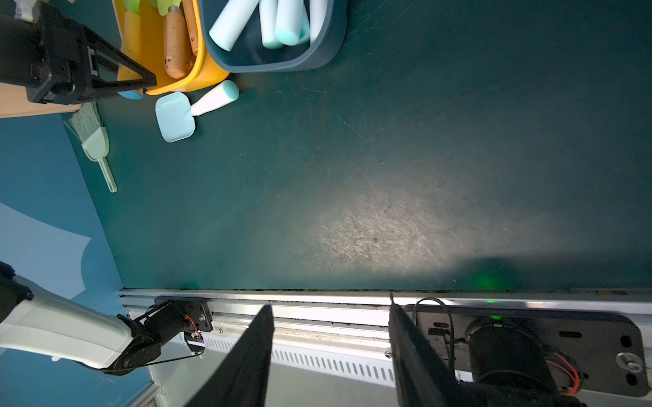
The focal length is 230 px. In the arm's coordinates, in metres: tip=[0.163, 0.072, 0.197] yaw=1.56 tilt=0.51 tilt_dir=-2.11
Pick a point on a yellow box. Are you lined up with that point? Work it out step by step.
Yellow box: pixel (207, 74)
Where the gripper would land: (403, 205)
Gap right in the picture ≈ -0.244 m
Gap up in the picture ≈ 0.145 m
Picture right, in the arm's axes = (cos(yaw), sin(yaw)) = (cos(1.56), sin(1.56)) = (0.011, 1.000)
Picture up, in the arm's axes = (-sin(yaw), cos(yaw)) = (-1.000, 0.011)
Move = gap right × picture right + gap up × picture up = -0.244 × (0.011, 1.000) + 0.145 × (-1.000, 0.011) = (-0.148, -0.242) m
Target = tip + move = (0.163, 0.072) + (-0.148, -0.242) = (0.015, -0.170) m
Length of the move = √((-0.148)² + (-0.242)²) = 0.284 m
Lined up (within 0.02 m)? 0.284 ≥ 0.02, so no
